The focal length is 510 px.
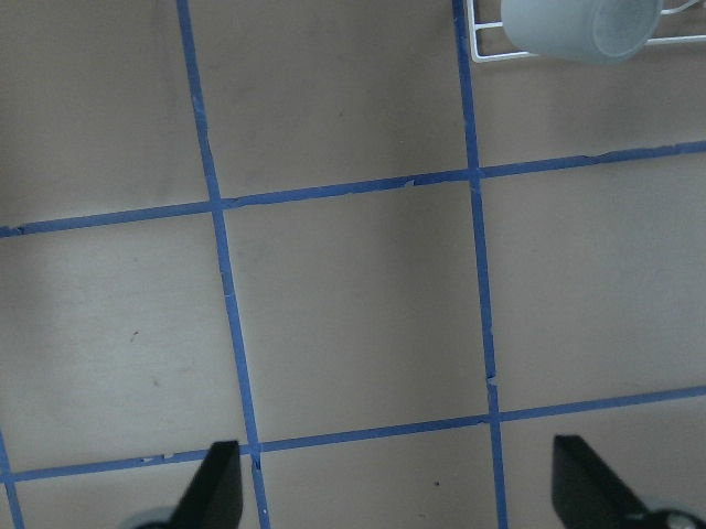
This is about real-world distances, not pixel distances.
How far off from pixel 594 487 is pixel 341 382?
1.280ft

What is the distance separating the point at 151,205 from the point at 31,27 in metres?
0.181

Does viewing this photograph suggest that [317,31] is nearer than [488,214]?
Yes

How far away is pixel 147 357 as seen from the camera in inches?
19.23

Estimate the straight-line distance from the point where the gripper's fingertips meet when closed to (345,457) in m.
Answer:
0.375

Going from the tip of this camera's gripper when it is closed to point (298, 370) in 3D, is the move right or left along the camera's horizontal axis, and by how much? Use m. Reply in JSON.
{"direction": "left", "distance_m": 0.067}

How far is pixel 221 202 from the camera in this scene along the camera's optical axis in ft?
1.534

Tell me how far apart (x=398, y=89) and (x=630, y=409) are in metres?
0.385

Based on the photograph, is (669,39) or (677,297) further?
(677,297)

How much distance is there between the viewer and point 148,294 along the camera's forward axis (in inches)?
18.86

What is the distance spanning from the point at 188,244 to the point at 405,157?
21.4 centimetres

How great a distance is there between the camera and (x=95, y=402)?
1.620ft

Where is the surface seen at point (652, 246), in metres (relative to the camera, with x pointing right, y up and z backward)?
(0.281, 0.017, -0.484)

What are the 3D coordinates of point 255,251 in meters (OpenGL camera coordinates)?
(-0.093, 0.012, -0.475)

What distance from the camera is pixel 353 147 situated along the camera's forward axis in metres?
0.463

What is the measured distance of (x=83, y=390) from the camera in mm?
492

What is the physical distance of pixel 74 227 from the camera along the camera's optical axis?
0.468 m

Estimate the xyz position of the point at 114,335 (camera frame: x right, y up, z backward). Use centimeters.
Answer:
(-22.8, -6.7, -48.4)

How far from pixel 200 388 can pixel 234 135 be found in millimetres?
242

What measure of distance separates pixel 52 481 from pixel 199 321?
0.223 m

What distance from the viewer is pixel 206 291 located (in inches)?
18.90

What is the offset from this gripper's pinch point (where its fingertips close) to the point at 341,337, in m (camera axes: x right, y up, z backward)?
(-0.025, -0.012, -0.330)

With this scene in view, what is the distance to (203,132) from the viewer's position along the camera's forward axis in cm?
45.8

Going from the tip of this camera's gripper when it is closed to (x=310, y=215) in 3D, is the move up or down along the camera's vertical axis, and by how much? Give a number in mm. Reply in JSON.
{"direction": "up", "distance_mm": 103}
